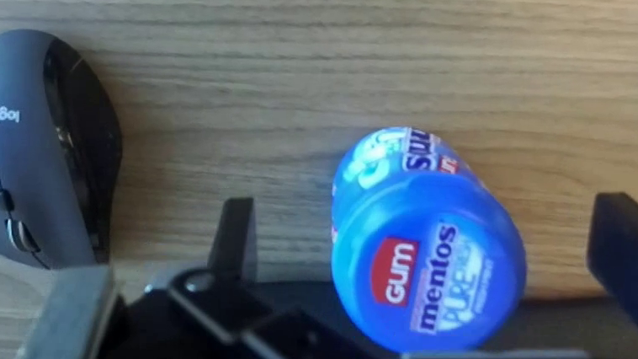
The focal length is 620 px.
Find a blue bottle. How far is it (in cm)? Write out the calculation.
Location: (428, 248)
Endpoints: (333, 239), (521, 239)
Size in the image = 521 - 333 = 188 px
Actual size ≈ 5.1 cm
Distance from the camera = focal length · actual size / size in the image = 620 · 5.1 / 188 = 16.8 cm
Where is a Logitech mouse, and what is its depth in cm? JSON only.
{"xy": [32, 147], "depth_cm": 24.0}
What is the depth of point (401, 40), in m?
0.26
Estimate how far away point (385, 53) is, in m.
0.26
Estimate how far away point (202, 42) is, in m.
0.26
